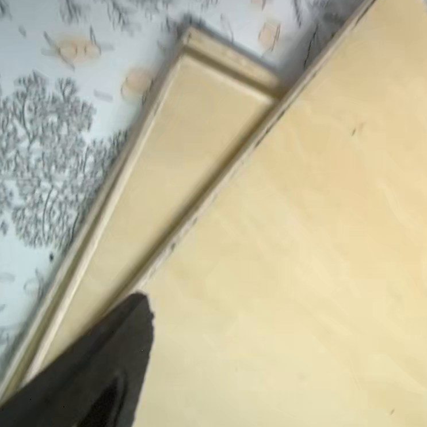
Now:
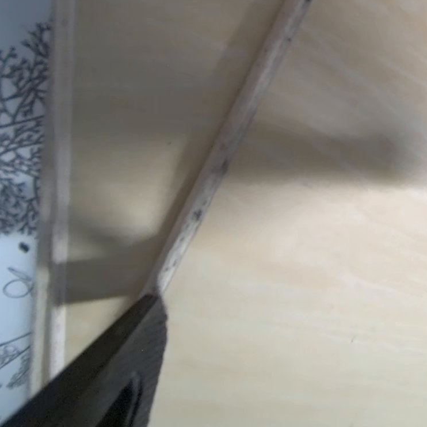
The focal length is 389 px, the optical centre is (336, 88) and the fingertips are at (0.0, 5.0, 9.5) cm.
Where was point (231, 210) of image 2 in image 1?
[190, 249]
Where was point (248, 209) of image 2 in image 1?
[200, 250]
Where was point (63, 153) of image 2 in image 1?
[111, 197]
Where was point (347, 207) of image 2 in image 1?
[253, 264]
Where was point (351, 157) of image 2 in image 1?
[261, 232]
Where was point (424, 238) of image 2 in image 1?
[292, 304]
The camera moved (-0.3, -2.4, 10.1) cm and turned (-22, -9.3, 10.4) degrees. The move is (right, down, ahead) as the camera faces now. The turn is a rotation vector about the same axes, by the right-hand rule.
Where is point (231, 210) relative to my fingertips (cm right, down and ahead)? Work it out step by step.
Match in image 1: (190, 249)
Lens distortion: small, but non-square pixels can throw off triangulation
Estimated depth ≈ 10.3 cm
Right of the camera ≈ -2.8 cm
Down from the camera ≈ 3.0 cm
From the fingertips = (right, down, depth) - fingertips = (-2.8, 3.0, 10.3) - (0.0, 5.0, 9.5) = (-2.8, -2.0, 0.8) cm
If I closed now, would that point be between the fingertips? no
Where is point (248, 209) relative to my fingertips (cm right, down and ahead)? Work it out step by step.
Match in image 1: (200, 250)
Lens distortion: small, but non-square pixels can throw off triangulation
Estimated depth ≈ 10.5 cm
Right of the camera ≈ -2.4 cm
Down from the camera ≈ 3.1 cm
From the fingertips = (right, down, depth) - fingertips = (-2.4, 3.1, 10.5) - (0.0, 5.0, 9.5) = (-2.4, -1.9, 1.0) cm
If I closed now, would that point be between the fingertips? no
